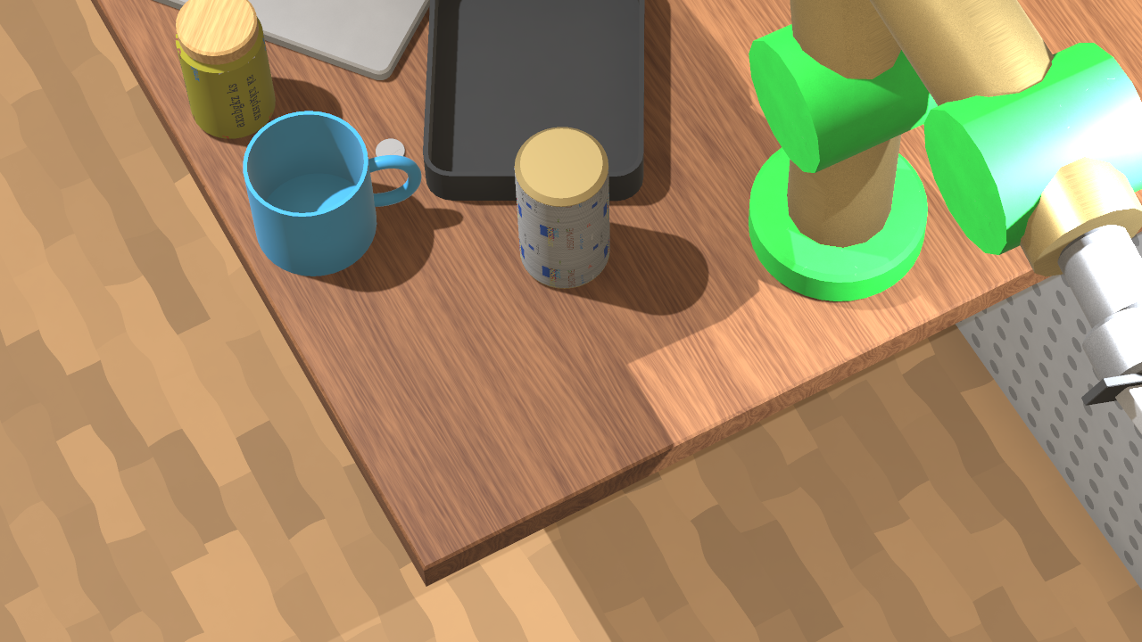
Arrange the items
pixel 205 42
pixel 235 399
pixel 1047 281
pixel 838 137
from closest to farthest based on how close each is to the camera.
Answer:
pixel 838 137 < pixel 205 42 < pixel 1047 281 < pixel 235 399

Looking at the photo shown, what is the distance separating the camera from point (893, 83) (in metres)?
2.04

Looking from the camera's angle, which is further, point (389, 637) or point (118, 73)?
point (118, 73)

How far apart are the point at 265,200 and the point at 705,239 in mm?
327

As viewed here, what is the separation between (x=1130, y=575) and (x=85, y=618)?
3.435 feet

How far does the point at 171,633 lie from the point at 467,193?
942 millimetres

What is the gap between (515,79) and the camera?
232.5 centimetres

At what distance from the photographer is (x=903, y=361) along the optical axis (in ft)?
10.47

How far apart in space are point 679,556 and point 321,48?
926 mm

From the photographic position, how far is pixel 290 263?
2236mm

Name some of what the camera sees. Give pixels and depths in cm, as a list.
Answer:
- coin (390, 148): 229.8 cm
- can (563, 207): 213.5 cm

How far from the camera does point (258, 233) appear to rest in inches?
88.10

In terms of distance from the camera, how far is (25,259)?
3.27 m

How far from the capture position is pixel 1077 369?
2.96m

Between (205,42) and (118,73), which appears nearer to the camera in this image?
(205,42)

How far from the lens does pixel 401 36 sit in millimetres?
2336

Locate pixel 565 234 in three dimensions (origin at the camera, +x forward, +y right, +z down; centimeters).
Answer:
(216.7, -0.4, -6.1)

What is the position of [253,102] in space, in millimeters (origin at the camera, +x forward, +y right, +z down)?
(2271, -235, -162)
